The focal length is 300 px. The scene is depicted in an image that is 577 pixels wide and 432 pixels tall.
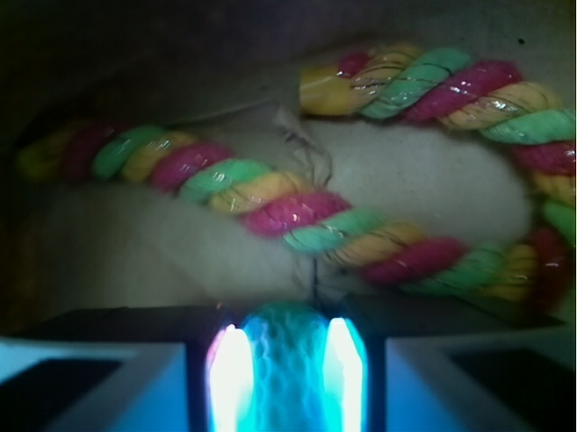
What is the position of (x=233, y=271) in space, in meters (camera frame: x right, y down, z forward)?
(-0.012, 0.015, 0.087)

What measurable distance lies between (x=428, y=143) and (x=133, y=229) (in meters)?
0.090

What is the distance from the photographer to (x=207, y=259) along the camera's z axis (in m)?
0.089

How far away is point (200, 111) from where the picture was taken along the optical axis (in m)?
0.089

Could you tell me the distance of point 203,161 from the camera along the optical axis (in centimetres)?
8.2

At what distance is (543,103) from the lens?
6.7cm

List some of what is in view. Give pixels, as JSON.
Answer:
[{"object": "rope", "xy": [297, 211]}]

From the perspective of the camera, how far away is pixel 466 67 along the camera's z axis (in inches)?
2.80

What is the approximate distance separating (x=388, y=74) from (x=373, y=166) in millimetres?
24

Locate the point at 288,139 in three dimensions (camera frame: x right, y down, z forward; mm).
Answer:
(4, -23, 84)

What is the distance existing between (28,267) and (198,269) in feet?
0.214

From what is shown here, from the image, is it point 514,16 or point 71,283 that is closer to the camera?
point 514,16

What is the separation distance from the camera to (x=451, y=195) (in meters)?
0.077

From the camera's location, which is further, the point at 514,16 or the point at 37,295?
the point at 37,295

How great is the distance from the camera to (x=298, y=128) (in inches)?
3.28

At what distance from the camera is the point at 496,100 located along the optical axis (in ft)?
0.226
